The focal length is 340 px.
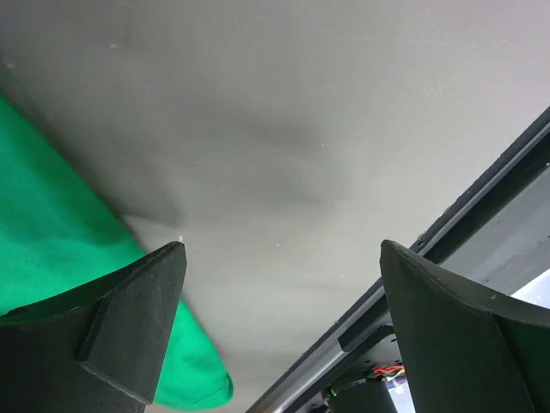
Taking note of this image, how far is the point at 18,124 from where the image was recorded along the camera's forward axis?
0.107 m

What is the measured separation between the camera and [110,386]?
3.40 inches

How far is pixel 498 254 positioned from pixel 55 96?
0.281 m

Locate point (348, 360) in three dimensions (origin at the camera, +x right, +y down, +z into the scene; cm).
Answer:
(6.6, 14.7, 31.9)

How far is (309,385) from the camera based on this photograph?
35.4cm

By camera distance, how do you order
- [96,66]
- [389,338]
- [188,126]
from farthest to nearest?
[389,338] > [188,126] > [96,66]

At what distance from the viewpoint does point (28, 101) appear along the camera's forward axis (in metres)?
0.106

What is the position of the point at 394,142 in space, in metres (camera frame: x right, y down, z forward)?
(0.053, -0.030, 0.156)

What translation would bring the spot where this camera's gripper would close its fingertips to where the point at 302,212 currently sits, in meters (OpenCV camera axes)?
(0.011, -0.017, 0.023)

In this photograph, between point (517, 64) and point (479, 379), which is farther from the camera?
point (517, 64)

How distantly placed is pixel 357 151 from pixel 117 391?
0.417 ft

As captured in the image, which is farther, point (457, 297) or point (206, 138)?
point (206, 138)

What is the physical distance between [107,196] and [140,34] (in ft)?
0.218

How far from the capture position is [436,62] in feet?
0.437

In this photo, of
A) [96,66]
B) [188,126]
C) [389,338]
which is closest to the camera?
[96,66]

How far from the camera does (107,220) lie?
142 millimetres

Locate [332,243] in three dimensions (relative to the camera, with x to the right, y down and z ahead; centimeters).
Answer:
(3.1, 2.1, 19.7)

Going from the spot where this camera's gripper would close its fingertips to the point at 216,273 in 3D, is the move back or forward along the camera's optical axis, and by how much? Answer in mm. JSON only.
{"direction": "forward", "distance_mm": 39}

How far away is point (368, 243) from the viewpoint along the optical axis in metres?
0.206

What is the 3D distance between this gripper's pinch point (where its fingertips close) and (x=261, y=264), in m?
0.047

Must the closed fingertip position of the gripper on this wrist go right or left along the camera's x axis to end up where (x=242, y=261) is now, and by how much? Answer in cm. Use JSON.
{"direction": "left", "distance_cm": 2.1}

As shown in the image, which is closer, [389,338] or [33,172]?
[33,172]

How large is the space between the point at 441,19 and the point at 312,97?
54 mm

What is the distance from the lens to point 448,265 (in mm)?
245

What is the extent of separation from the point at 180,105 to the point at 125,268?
59 mm

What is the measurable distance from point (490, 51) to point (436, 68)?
24 millimetres

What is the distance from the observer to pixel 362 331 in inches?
11.46
